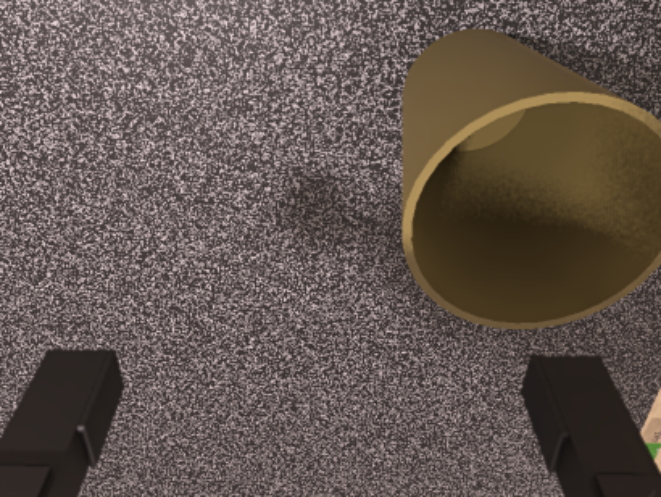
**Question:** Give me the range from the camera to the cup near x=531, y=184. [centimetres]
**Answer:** The cup near x=531, y=184 sits about 26.7 cm away.

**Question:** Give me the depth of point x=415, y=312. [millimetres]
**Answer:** That's 368 mm.

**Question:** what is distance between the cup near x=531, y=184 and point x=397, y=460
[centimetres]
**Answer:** Roughly 25.9 cm in a straight line.

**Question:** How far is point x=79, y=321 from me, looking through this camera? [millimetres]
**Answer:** That's 368 mm.

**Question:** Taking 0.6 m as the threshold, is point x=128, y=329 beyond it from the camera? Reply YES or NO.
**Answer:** NO

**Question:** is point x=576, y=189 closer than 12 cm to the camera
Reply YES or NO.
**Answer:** NO

